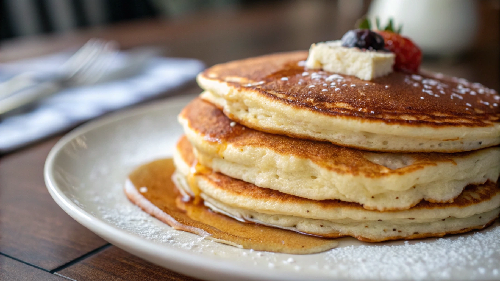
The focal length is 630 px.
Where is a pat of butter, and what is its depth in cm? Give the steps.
Pixel: (349, 60)
Endpoints: (309, 55), (391, 65)
Span in the image = √((391 − 309)² + (65 − 55)²) = 83 px
Physical span ≈ 3.0 cm
Distance = focal length × physical span / span in the image = 630 × 3.0 / 83 = 22.8 cm
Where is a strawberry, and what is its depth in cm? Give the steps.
Pixel: (402, 51)
Endpoints: (380, 30), (418, 70)
Span in the image = √((418 − 380)² + (70 − 30)²) = 55 px
Physical span ≈ 2.1 cm
Distance = focal length × physical span / span in the image = 630 × 2.1 / 55 = 24.1 cm
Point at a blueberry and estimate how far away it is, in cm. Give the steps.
Pixel: (363, 39)
Endpoints: (342, 37), (383, 42)
Span in the image = √((383 − 342)² + (42 − 37)²) = 41 px
Physical span ≈ 1.6 cm
Distance = focal length × physical span / span in the image = 630 × 1.6 / 41 = 24.6 cm
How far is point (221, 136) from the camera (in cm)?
22.4
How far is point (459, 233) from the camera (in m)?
0.205
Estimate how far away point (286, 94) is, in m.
0.214
